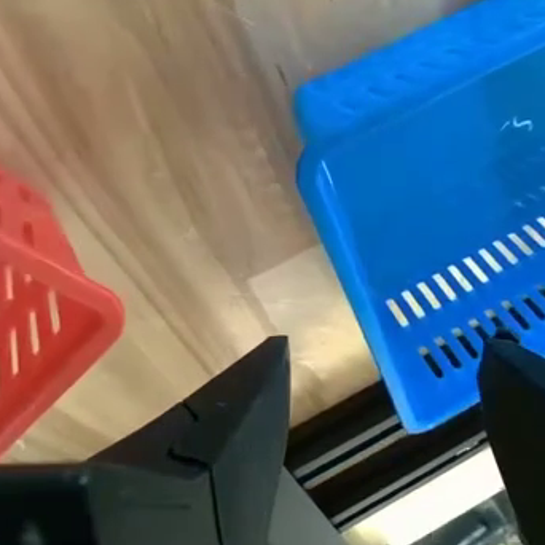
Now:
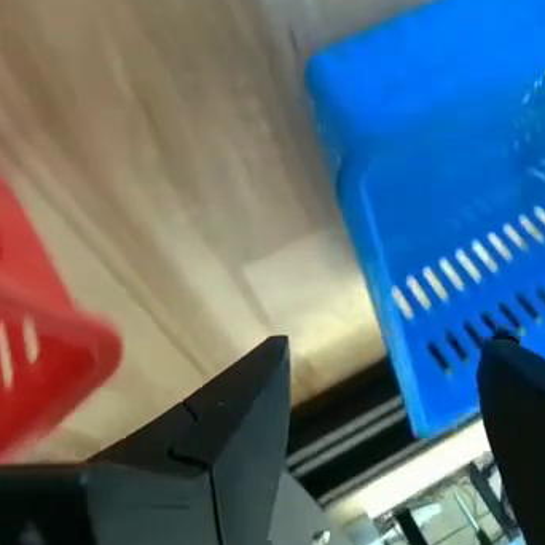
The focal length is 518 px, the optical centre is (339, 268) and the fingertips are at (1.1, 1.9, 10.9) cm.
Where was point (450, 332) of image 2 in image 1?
[443, 340]
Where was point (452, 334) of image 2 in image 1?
[446, 342]
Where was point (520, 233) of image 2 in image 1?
[510, 248]
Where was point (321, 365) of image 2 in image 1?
[328, 379]
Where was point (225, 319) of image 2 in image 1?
[234, 328]
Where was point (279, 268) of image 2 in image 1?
[282, 281]
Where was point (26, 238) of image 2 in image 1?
[51, 231]
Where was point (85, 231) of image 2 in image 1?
[108, 241]
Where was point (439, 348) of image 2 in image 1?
[432, 354]
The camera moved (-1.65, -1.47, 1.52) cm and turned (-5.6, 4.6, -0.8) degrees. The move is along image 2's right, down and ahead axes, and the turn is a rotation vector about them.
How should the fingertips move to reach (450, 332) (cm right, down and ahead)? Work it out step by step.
Match in image 1: (443, 340)
Lens distortion: small
With the camera's turn undone = (443, 340) rotated by (5.6, -4.6, 0.8) degrees = (399, 289)
Disparity in x = 399 - 450 = -51 px
Pixels from centre = 399 - 339 = 60 px
Depth = (focal length * move right - pixels from centre * move ahead) / disparity = (518 * (-1.65) - 60 * 1.52) / (-51) = (-854.7 - 91.2) / (-51) = -945.9 / (-51) = 18.5 cm
Right of the camera = (x - centre x) * depth / focal length = (450 - 339) * 18.5 / 518 = 4.0 cm
Down from the camera = (y - centre y) * depth / focal length = (332 - 268) * 18.5 / 518 = 2.3 cm
From the fingertips = (right, down, depth) - fingertips = (4.0, 2.3, 18.5) - (1.1, 1.9, 10.9) = (2.9, 0.4, 7.6) cm
Between the fingers? no
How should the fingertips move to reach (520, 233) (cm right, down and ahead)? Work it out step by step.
Match in image 1: (510, 248)
Lens distortion: small
With the camera's turn undone = (510, 248) rotated by (5.6, -4.6, 0.8) degrees = (467, 200)
Disparity in x = 467 - 520 = -53 px
Pixels from centre = 467 - 339 = 128 px
Depth = (focal length * move right - pixels from centre * move ahead) / disparity = (518 * (-1.65) - 128 * 1.52) / (-53) = (-854.7 - 194.56) / (-53) = -1049.26 / (-53) = 19.8 cm
Right of the camera = (x - centre x) * depth / focal length = (520 - 339) * 19.8 / 518 = 6.9 cm
Down from the camera = (y - centre y) * depth / focal length = (233 - 268) * 19.8 / 518 = -1.3 cm
From the fingertips = (right, down, depth) - fingertips = (6.9, -1.3, 19.8) - (1.1, 1.9, 10.9) = (5.8, -3.2, 8.9) cm
Between the fingers? no
